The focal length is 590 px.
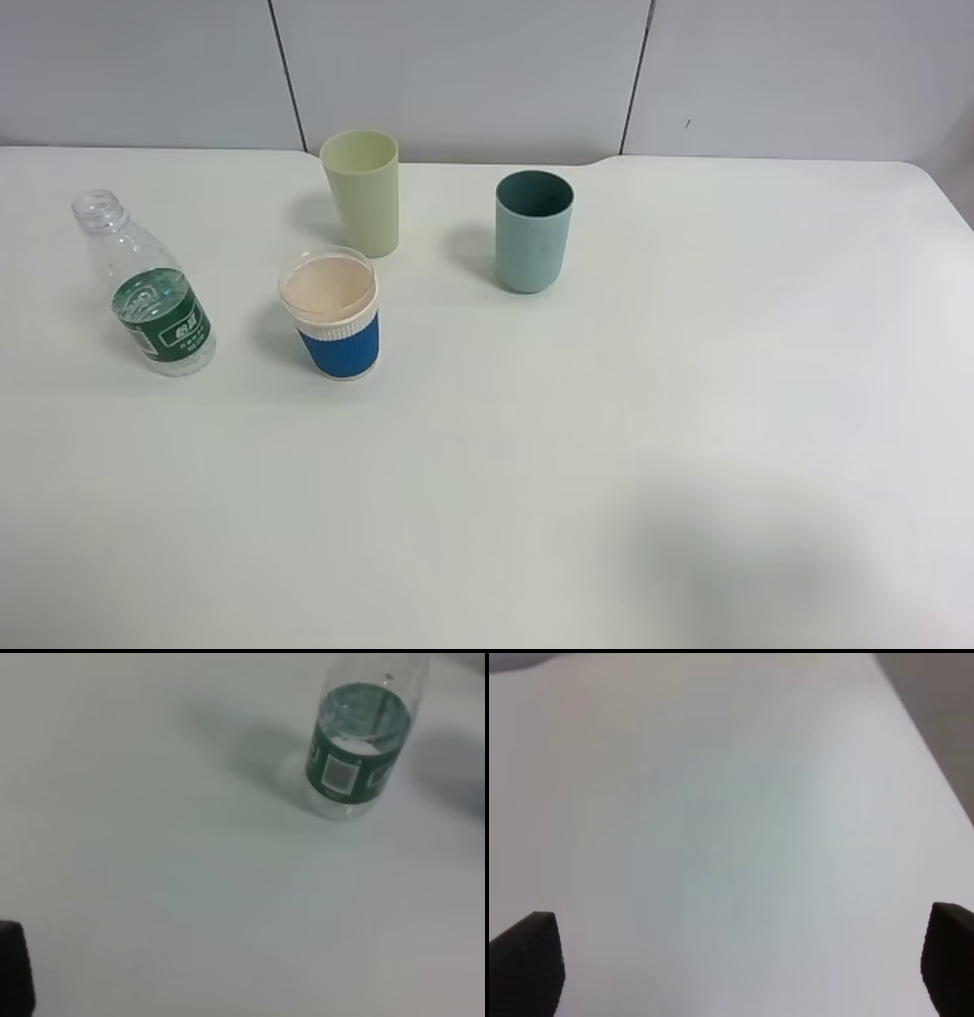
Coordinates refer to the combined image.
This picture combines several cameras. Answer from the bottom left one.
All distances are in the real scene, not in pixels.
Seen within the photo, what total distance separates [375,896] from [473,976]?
0.07 metres

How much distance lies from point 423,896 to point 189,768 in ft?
0.61

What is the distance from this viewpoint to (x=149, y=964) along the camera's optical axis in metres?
0.34

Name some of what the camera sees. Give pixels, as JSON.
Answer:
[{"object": "little clear beverage", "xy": [359, 742]}]

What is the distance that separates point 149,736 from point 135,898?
14.5 centimetres

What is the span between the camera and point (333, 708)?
0.34 m

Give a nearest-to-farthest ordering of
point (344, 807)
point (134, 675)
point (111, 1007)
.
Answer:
point (111, 1007)
point (344, 807)
point (134, 675)

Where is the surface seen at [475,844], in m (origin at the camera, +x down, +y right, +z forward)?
(0.006, 0.158, 0.408)

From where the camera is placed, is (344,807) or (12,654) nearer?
(344,807)

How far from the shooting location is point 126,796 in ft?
1.36

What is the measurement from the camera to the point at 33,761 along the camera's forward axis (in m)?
0.43

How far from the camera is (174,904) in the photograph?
36.6 cm

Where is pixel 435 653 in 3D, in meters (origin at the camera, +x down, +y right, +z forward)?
(-0.163, 0.172, 0.531)

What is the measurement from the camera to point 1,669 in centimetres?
49.1

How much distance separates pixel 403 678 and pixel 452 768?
0.15 m

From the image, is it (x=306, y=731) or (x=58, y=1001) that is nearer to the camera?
(x=58, y=1001)

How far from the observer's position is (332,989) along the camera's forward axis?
33.9 centimetres

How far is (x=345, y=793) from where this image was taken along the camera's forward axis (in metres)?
0.39
